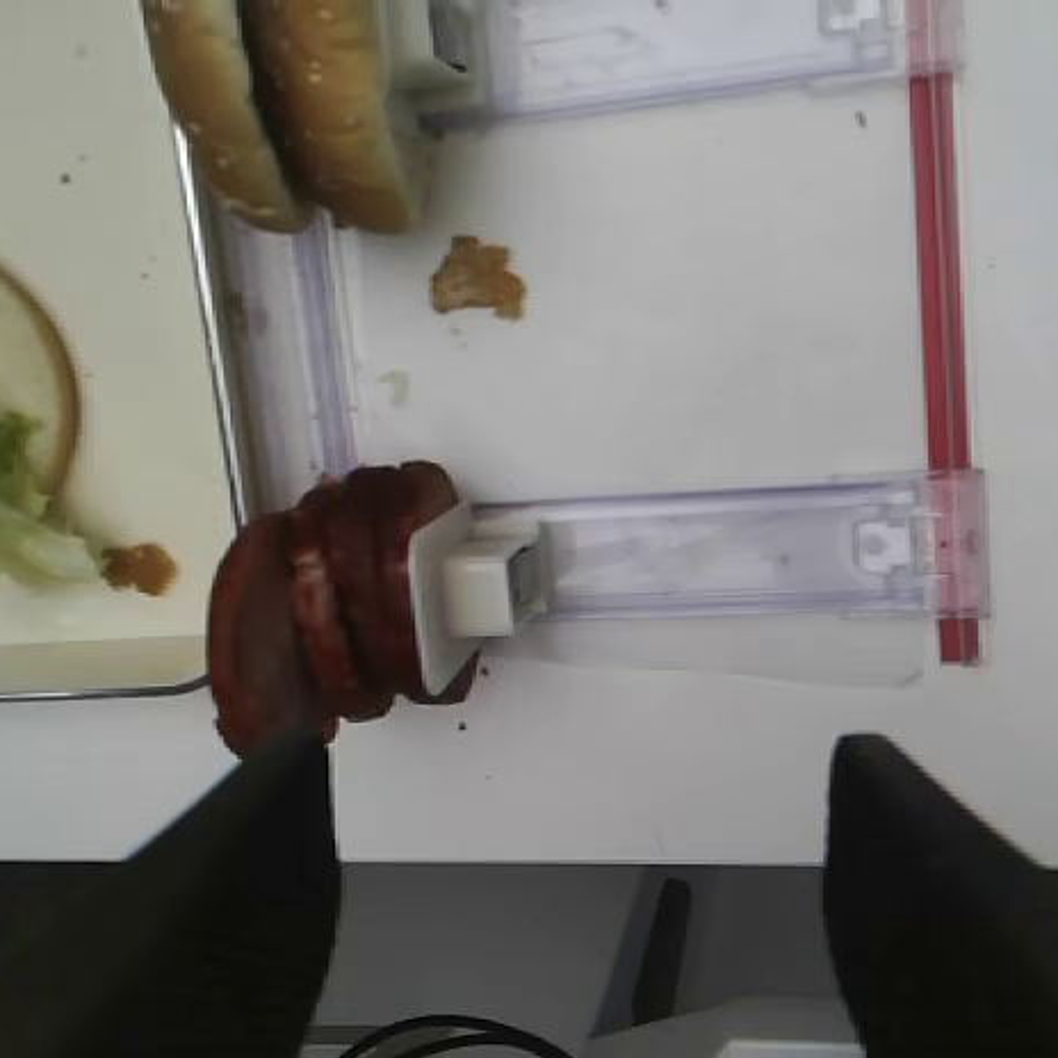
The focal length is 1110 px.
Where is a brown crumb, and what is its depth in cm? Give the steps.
Position in the image: (473, 279)
Edge pixels: (436, 273), (521, 279)
Size in pixels = √((521 − 436)² + (279 − 273)²) = 85 px
Real size ≈ 2.3 cm
Depth = focal length × real size / size in pixels = 1110 × 2.3 / 85 = 30.0 cm
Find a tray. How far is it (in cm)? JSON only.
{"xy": [21, 96], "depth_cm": 30.9}
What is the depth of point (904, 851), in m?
0.095
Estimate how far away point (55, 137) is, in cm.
30.9
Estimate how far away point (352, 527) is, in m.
0.261
